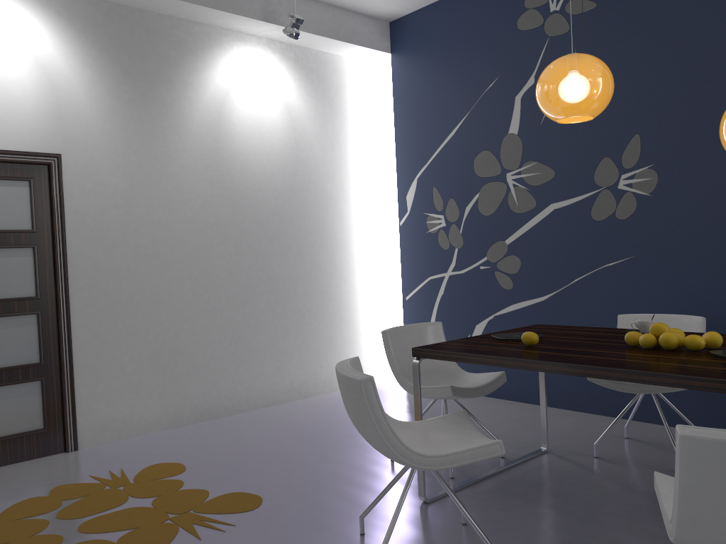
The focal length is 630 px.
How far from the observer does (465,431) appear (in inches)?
106

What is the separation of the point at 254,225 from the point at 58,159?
1613 millimetres

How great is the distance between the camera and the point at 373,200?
20.6 ft

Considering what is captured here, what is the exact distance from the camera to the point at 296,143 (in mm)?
5668

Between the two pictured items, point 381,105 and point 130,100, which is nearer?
point 130,100

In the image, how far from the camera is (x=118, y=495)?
3.45m

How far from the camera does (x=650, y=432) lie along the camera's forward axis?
415 centimetres

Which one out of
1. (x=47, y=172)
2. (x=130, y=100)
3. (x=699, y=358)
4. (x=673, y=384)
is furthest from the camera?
(x=130, y=100)

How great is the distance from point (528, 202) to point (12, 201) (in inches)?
147

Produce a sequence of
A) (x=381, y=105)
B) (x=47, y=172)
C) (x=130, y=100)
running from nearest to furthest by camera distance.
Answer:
1. (x=47, y=172)
2. (x=130, y=100)
3. (x=381, y=105)

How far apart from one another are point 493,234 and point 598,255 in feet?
3.09

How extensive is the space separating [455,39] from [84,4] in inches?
116

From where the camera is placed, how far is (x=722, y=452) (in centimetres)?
141

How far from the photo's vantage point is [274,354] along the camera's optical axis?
5469 mm

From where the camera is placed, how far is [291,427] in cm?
471

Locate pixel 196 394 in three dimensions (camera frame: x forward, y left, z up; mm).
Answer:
(4981, 1317, -969)

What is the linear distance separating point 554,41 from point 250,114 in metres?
2.51

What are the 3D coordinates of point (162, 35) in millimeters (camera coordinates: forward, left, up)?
(4839, 1547, 1825)

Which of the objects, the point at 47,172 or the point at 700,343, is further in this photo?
the point at 47,172

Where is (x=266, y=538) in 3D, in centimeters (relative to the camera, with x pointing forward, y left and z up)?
(283, 43, -120)

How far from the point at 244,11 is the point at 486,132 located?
7.16 ft

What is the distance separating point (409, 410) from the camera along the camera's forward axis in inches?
199

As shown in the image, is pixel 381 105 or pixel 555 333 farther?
pixel 381 105
